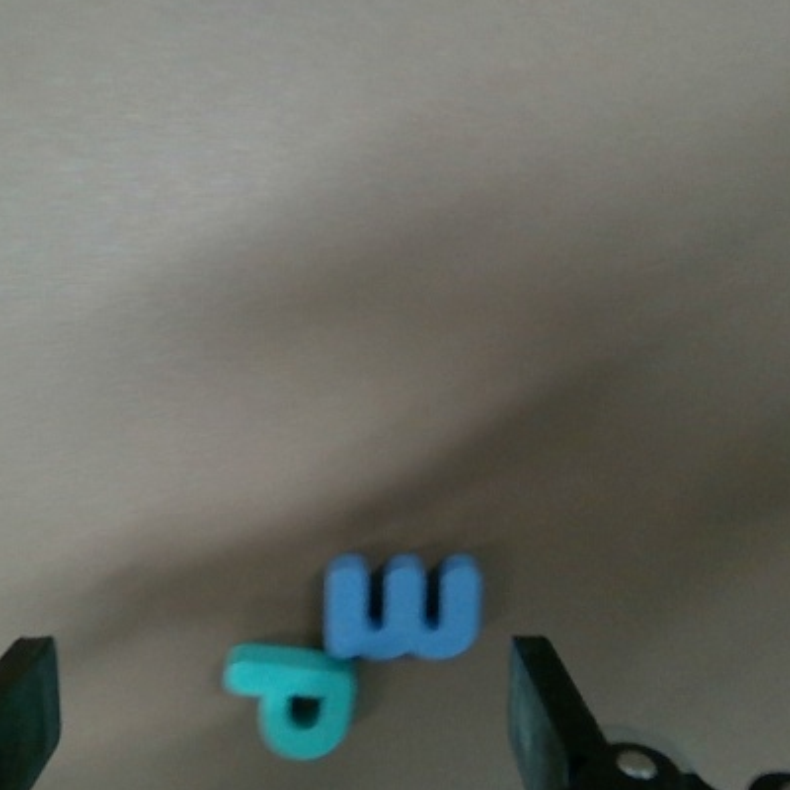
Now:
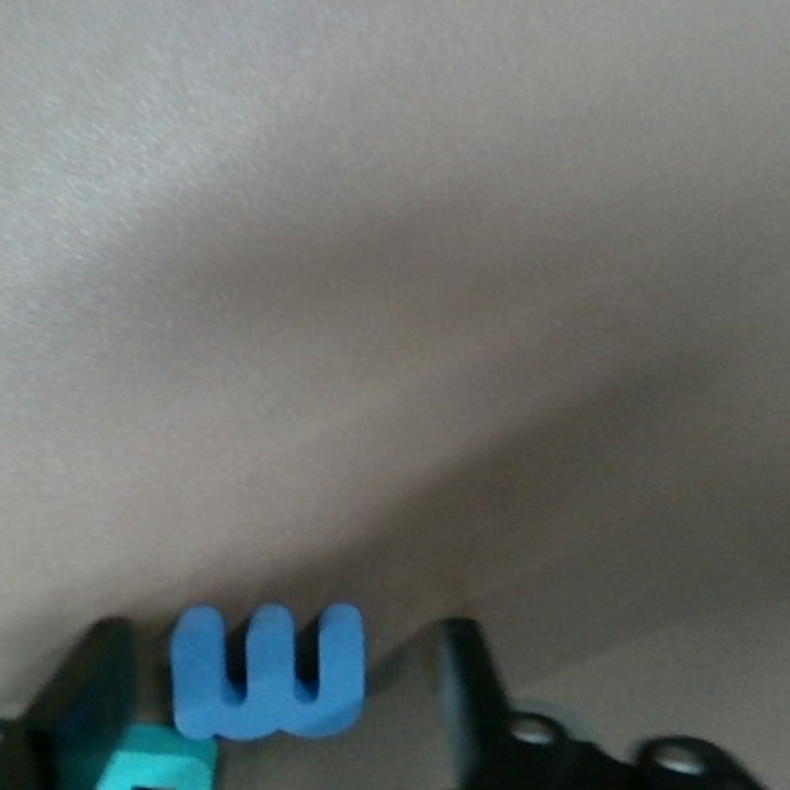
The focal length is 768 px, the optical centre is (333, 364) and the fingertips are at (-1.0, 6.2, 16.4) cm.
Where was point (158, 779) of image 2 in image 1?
[310, 689]
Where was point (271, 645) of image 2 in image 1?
[404, 586]
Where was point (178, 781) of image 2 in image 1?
[326, 691]
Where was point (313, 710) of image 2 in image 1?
[435, 637]
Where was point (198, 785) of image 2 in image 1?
[342, 693]
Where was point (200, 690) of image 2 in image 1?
[346, 619]
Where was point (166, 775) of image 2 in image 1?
[316, 686]
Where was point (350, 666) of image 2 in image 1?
[465, 604]
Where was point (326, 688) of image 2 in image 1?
[446, 620]
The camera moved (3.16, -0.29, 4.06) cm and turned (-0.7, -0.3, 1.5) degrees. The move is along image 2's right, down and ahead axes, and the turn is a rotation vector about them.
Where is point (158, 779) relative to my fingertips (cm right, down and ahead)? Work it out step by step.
Match in image 1: (310, 689)
Lens distortion: small
Without the rotation = (310, 689) rotated by (0.7, 0.3, -1.5) degrees = (322, 678)
Shift in x = 322 − 158 = 164 px
Pixels from centre = 322 − 333 = -11 px
Depth = (focal length × move right − pixels from centre × move ahead) ÷ shift = (768 × 3.16 − (-11) × 4.06) ÷ 164 = (2426.88 − (-44.66)) ÷ 164 = 2471.54 ÷ 164 = 15.1 cm
Right of the camera = (x − centre x) × depth ÷ focal length = (158 − 333) × 15.1 ÷ 768 = -3.4 cm
Down from the camera = (y − centre y) × depth ÷ focal length = (779 − 364) × 15.1 ÷ 768 = 8.2 cm
Offset = (right, down, depth) − fingertips = (-3.4, 8.2, 15.1) − (-1.0, 6.2, 16.4) = (-2.4, 2.0, -1.3) cm
Between the fingers? no
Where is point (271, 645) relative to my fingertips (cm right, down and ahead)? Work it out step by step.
Match in image 1: (404, 586)
Lens distortion: small
Without the rotation = (404, 586) rotated by (0.7, 0.3, -1.5) degrees = (413, 574)
Shift in x = 413 − 271 = 142 px
Pixels from centre = 413 − 333 = 80 px
Depth = (focal length × move right − pixels from centre × move ahead) ÷ shift = (768 × 3.16 − 80 × 4.06) ÷ 142 = (2426.88 − 324.8) ÷ 142 = 2102.08 ÷ 142 = 14.8 cm
Right of the camera = (x − centre x) × depth ÷ focal length = (271 − 333) × 14.8 ÷ 768 = -1.2 cm
Down from the camera = (y − centre y) × depth ÷ focal length = (645 − 364) × 14.8 ÷ 768 = 5.4 cm
Offset = (right, down, depth) − fingertips = (-1.2, 5.4, 14.8) − (-1.0, 6.2, 16.4) = (-0.2, -0.8, -1.6) cm
Between the fingers? yes
